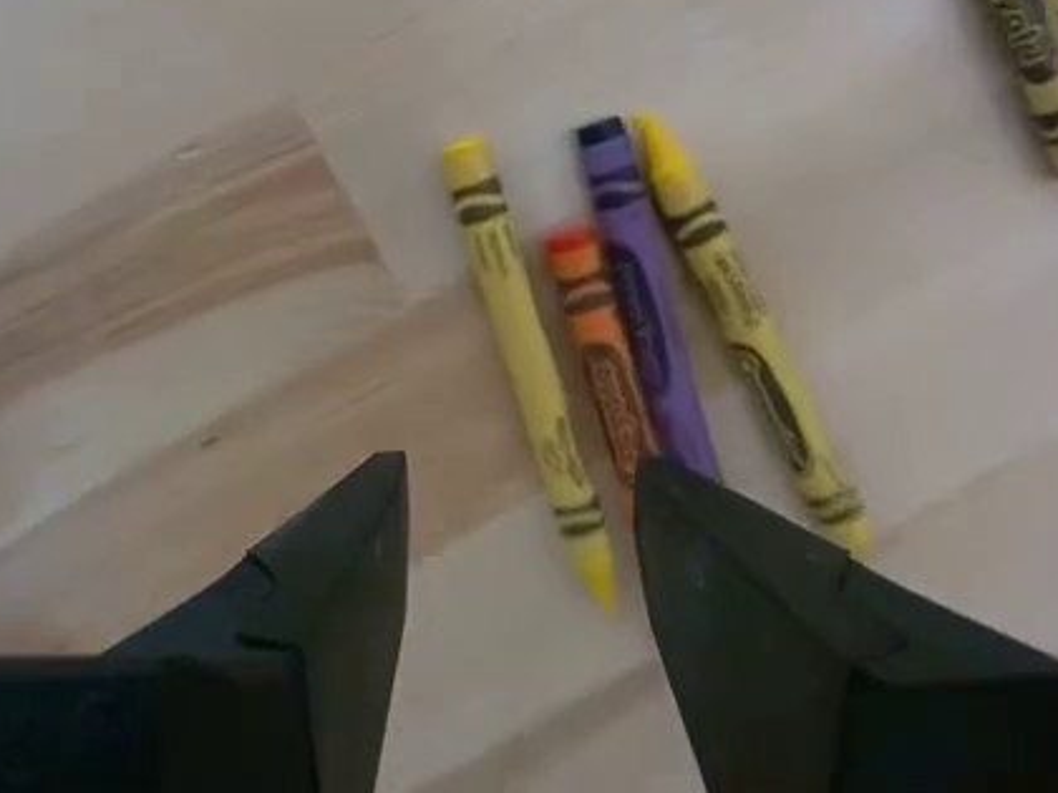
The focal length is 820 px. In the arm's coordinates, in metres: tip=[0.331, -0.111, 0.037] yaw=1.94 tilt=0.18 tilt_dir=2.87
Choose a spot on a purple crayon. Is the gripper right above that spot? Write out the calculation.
Purple crayon: at (636, 250)
Where the gripper would land: (481, 405)
Error right in the image: about 0.026 m
Error up in the image: about 0.029 m
Image right, in the arm's axes = (cos(yaw), sin(yaw)) = (cos(1.94), sin(1.94)) = (-0.361, 0.933)
Image up, in the arm's axes = (-sin(yaw), cos(yaw)) = (-0.933, -0.361)
Move = error right * image right + error up * image up = 0.026 * (-0.361, 0.933) + 0.029 * (-0.933, -0.361) = (-0.036, 0.014) m
New position = tip + move = (0.331, -0.111) + (-0.036, 0.014) = (0.295, -0.097) m
Distance to move = sqrt((-0.036)^2 + 0.014^2) = 0.039 m
Lined up (within 0.02 m)? 0.039 >= 0.02, so no
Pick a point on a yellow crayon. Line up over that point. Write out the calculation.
Yellow crayon: at (469, 164)
Where the gripper would land: (481, 405)
Error right in the image: about -0.003 m
Error up in the image: about 0.043 m
Image right, in the arm's axes = (cos(yaw), sin(yaw)) = (cos(1.94), sin(1.94)) = (-0.361, 0.933)
Image up, in the arm's axes = (-sin(yaw), cos(yaw)) = (-0.933, -0.361)
Move = error right * image right + error up * image up = -0.003 * (-0.361, 0.933) + 0.043 * (-0.933, -0.361) = (-0.039, -0.018) m
New position = tip + move = (0.331, -0.111) + (-0.039, -0.018) = (0.292, -0.129) m
Distance to move = sqrt((-0.039)^2 + (-0.018)^2) = 0.043 m
Lined up to begin with (within 0.02 m)? 0.043 >= 0.02, so no
